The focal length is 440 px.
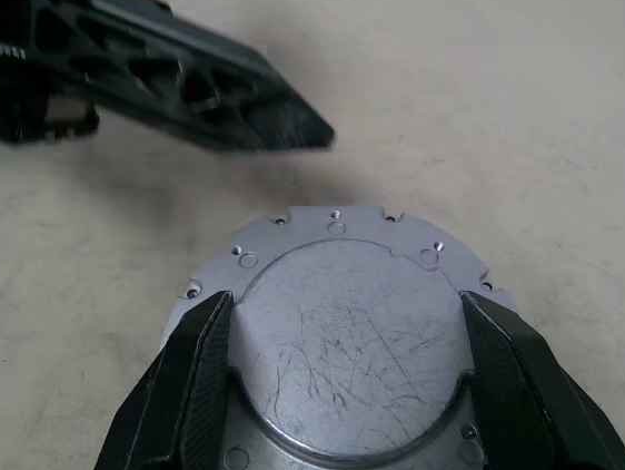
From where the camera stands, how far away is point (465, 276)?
4.34 inches

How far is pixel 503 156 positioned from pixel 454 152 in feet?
0.07

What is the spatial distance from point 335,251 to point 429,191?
0.272 feet

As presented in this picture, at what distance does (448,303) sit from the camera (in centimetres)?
10.4

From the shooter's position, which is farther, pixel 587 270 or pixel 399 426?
pixel 587 270

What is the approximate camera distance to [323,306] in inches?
4.07

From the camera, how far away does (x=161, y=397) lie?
0.07m

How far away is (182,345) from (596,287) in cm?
14.6

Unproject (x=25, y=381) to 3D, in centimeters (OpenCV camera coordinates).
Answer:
(-8.9, 4.5, 13.0)

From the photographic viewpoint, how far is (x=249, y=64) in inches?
4.08

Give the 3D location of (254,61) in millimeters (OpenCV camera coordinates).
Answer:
(-14, -41, 105)

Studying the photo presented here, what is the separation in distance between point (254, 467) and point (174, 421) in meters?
0.03

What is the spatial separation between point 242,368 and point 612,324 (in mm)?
128

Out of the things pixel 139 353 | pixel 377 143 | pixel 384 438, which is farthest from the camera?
pixel 377 143

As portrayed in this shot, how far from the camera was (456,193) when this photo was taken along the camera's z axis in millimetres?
180

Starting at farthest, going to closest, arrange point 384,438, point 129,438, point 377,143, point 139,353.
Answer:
point 377,143 → point 139,353 → point 384,438 → point 129,438

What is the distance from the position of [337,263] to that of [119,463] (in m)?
0.07

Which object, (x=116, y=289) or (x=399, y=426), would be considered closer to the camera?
(x=399, y=426)

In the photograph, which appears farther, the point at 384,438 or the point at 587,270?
the point at 587,270

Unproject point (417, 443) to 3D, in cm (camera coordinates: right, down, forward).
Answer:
(2.1, 4.1, 8.5)

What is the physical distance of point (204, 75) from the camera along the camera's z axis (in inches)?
4.07

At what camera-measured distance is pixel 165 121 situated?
0.11 meters

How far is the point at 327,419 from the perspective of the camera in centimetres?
8.7
